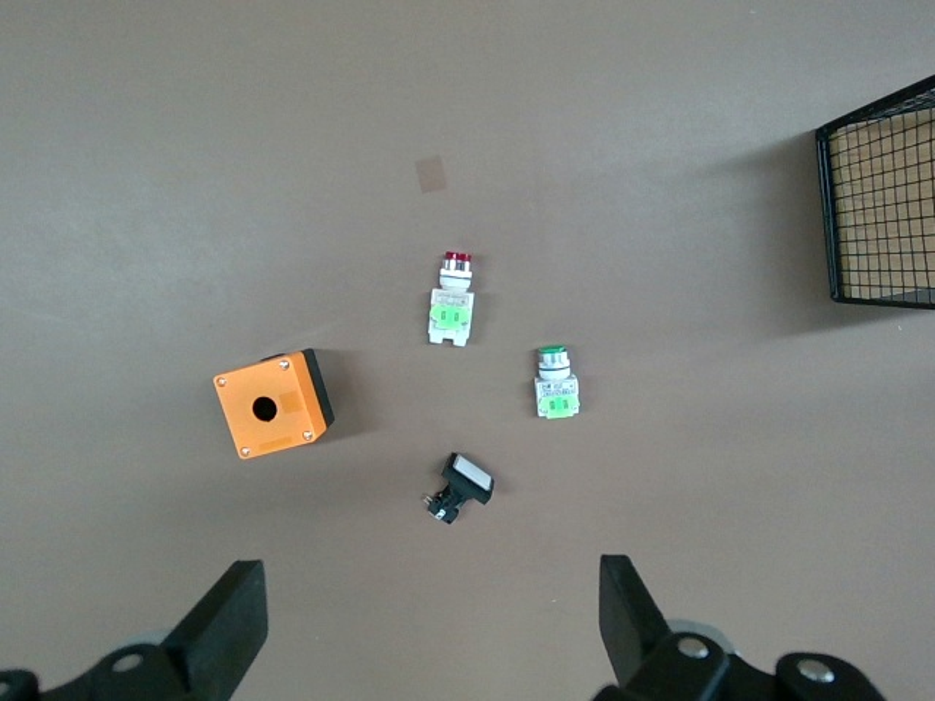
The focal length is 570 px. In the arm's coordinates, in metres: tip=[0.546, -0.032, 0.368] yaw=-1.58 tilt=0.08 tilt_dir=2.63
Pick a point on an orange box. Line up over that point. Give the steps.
Orange box: at (273, 400)
Spot straight below the gripper: (476, 360)
Offset right in the image ≈ -0.171 m
Offset up in the image ≈ -0.023 m
Image right, in the arm's axes = (cos(yaw), sin(yaw)) = (cos(-1.58), sin(-1.58)) = (-0.009, -1.000)
Image up, in the arm's axes = (-sin(yaw), cos(yaw)) = (1.000, -0.009)
Move = offset right · image right + offset up · image up = -0.171 · (-0.009, -1.000) + (-0.023) · (1.000, -0.009) = (-0.021, 0.171) m
Target = tip + move = (0.546, -0.032) + (-0.021, 0.171) = (0.525, 0.139) m
Distance to move = √((-0.021)² + 0.171²) = 0.172 m
Lined up to begin with (within 0.02 m)? 0.172 ≥ 0.02, so no
